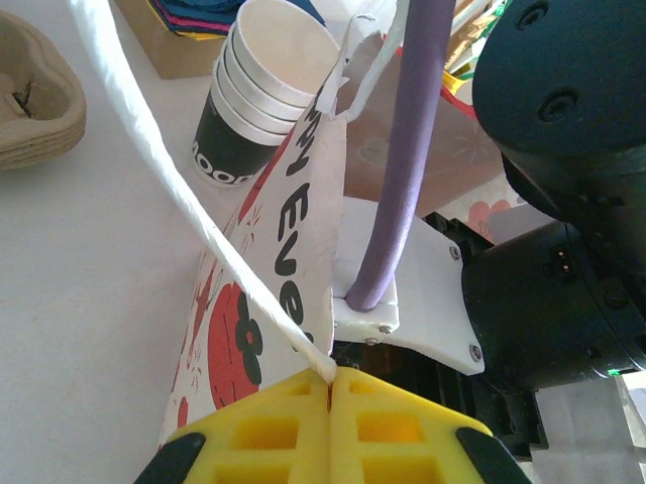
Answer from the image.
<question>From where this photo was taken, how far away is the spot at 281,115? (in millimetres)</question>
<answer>284 mm</answer>
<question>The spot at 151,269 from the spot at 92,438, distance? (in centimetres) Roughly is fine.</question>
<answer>13 cm</answer>
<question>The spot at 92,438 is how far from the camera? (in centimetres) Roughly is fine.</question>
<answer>26 cm</answer>
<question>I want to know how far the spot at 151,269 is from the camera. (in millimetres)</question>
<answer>324 mm</answer>
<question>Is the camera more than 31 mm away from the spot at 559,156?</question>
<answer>Yes</answer>
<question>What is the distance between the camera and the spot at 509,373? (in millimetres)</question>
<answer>137 mm</answer>
